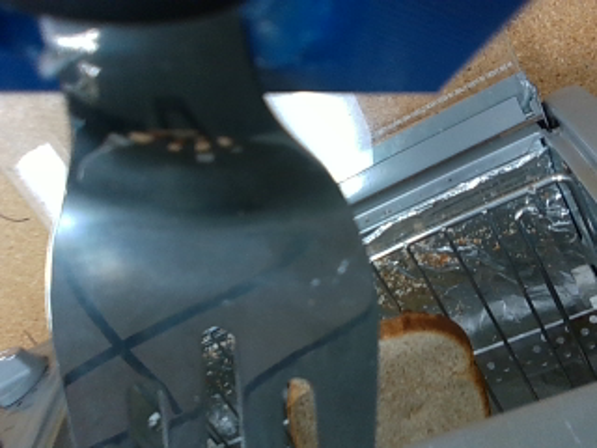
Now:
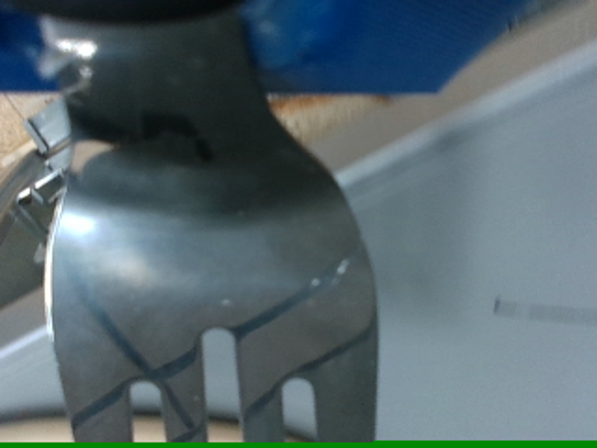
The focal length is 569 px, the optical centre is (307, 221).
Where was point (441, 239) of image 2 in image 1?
out of view
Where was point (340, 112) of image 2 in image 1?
[410, 352]
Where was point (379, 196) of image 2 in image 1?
out of view
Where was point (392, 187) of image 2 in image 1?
out of view
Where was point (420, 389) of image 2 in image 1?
out of view
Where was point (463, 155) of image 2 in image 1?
out of view
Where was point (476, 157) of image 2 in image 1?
out of view
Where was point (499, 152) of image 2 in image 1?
out of view
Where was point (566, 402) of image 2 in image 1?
out of view
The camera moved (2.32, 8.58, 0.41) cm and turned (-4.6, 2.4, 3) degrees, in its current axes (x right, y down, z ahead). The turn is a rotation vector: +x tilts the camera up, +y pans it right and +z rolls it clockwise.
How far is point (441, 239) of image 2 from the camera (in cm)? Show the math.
Same point in image 1: out of view, so can't triangulate
Depth ≈ 17.8 cm
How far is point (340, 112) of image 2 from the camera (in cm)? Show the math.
Same point in image 1: (410, 352)
Lens distortion: small
Without the rotation = (410, 352) rotated by (4.6, -2.4, -3) degrees = (390, 299)
Shift in y = 299 − 112 = 187 px
Pixels from centre = 299 − 221 = 78 px
Depth = (focal length × move down − pixels from centre × move ahead) / shift = (569 × 8.58 − 78 × 0.41) / 187 = (4882.02 − 31.98) / 187 = 4850.04 / 187 = 25.9 cm
